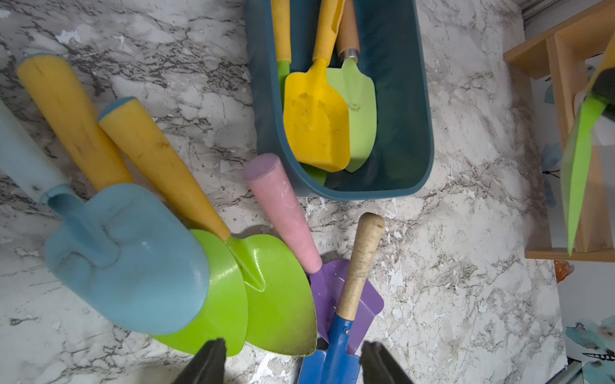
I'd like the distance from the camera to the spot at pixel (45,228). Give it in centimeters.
14.4 centimeters
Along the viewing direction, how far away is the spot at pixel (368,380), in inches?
3.3 inches
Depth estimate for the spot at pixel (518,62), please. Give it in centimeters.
55.2 centimeters
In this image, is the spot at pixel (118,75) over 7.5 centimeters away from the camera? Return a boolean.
true
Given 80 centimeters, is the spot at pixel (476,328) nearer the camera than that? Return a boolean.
true
